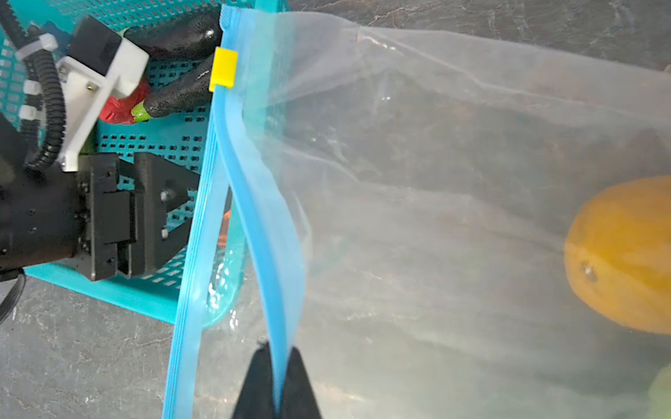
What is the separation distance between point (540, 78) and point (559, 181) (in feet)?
0.207

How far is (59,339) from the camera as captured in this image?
40.6 centimetres

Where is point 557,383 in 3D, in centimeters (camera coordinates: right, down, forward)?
(12.3, 8.9, 25.9)

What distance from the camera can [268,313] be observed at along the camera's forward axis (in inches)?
3.41

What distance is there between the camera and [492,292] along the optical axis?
0.887 ft

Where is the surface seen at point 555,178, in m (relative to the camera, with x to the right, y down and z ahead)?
(0.131, -0.020, 0.261)

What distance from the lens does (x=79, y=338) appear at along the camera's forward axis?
39.5cm

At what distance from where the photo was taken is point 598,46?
0.255m

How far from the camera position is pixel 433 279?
0.282m

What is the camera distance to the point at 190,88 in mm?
328

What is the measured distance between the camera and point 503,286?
0.882ft

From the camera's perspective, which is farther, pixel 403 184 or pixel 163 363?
pixel 163 363

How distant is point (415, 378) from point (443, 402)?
0.064 ft

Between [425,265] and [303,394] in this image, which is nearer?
[303,394]

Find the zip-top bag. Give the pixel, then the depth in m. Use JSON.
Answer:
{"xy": [461, 176], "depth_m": 0.277}

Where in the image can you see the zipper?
[254,188]

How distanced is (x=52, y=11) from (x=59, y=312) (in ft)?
1.029

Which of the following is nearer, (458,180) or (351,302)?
(458,180)

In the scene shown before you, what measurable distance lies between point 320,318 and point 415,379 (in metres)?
0.072
